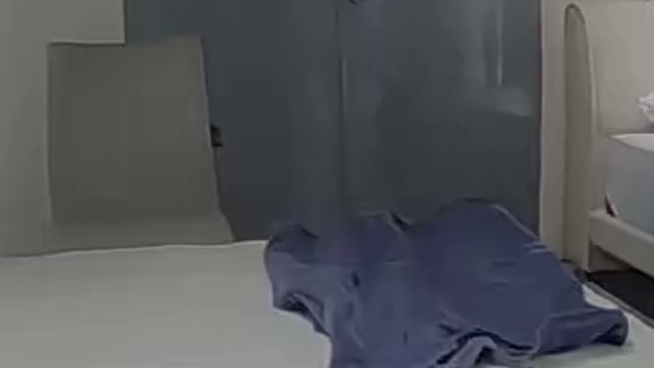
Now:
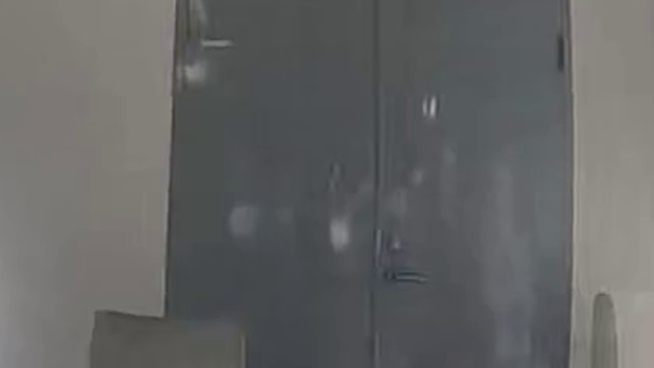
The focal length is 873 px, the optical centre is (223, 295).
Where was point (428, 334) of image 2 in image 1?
[396, 51]
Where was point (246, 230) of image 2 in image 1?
out of view
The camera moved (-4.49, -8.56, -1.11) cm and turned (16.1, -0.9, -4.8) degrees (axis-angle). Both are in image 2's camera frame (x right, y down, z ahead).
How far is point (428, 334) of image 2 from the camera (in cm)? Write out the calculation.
Match in image 1: (396, 51)
Lens distortion: too large to triangulate
Estimated depth ≈ 296.5 cm
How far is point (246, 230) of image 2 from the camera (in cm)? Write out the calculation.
Match in image 1: out of view, so can't triangulate
Estimated depth ≈ 292.5 cm
